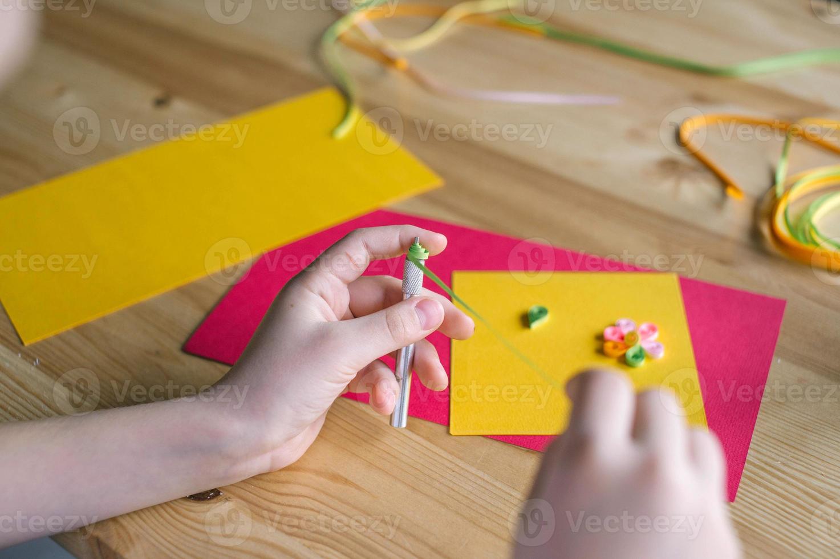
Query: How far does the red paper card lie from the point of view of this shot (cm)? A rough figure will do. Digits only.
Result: 51
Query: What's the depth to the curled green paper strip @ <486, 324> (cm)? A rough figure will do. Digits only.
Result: 51
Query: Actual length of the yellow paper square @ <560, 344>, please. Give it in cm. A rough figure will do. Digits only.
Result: 11
